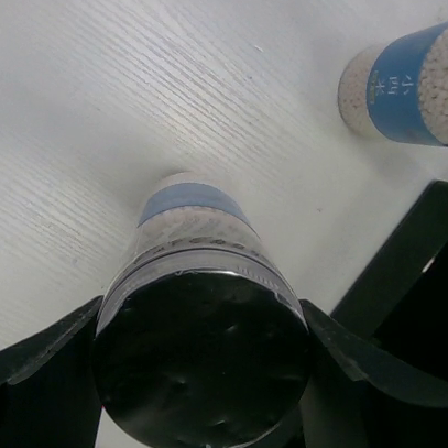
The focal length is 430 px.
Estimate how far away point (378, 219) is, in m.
0.306
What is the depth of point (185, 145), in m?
0.271
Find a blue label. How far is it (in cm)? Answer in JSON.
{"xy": [394, 78], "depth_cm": 21.3}
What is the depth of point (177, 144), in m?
0.270
